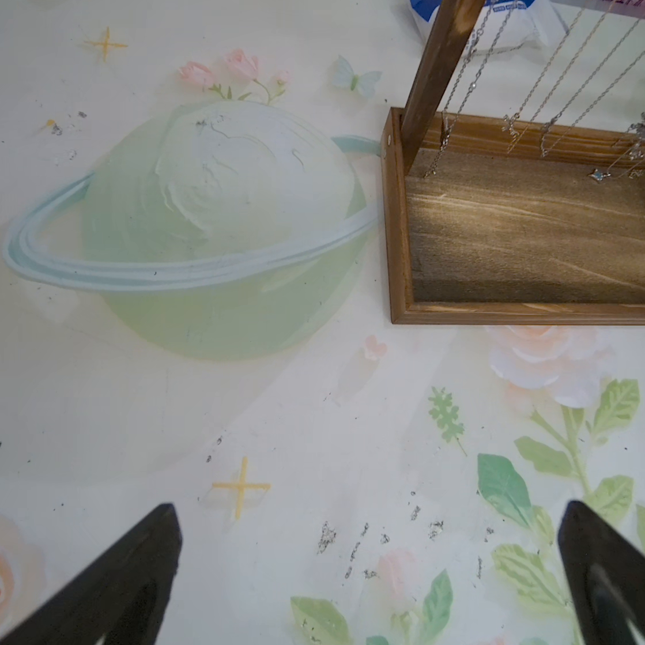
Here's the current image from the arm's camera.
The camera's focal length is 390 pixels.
With respect to the gripper tips, the lateral displacement of the brown wooden jewelry display stand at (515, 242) is 0.117 m to the right.
